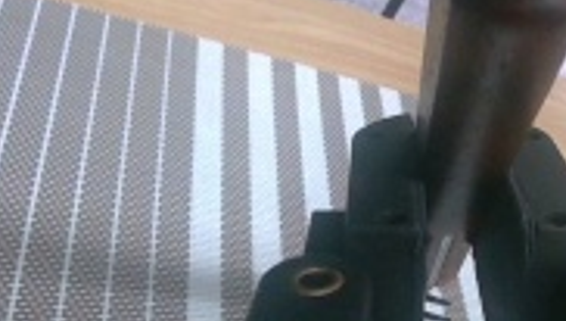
[request] Which of these two is further from the camera: the surface at (147, 57), the surface at (303, 32)? Answer in a sentence.
[reply] For the surface at (147, 57) versus the surface at (303, 32), the deeper object is the surface at (303, 32).
[request] Which of these two is further from the camera: the surface at (203, 98), the surface at (321, 300)? Answer in a sentence.
[reply] For the surface at (203, 98) versus the surface at (321, 300), the deeper object is the surface at (203, 98).
[request] Which of these two is further from the camera: the surface at (91, 4), the surface at (502, 91)? Answer in a sentence.
[reply] For the surface at (91, 4) versus the surface at (502, 91), the deeper object is the surface at (91, 4).
[request] Find the depth of the surface at (10, 269). Answer in a sentence.
[reply] From the viewpoint of this photo, the surface at (10, 269) is 8.5in away.
[request] how far apart the surface at (91, 4) and the surface at (203, 98)
Answer in a sentence.
[reply] Taking depth into account, the surface at (91, 4) and the surface at (203, 98) are 2.4in apart.
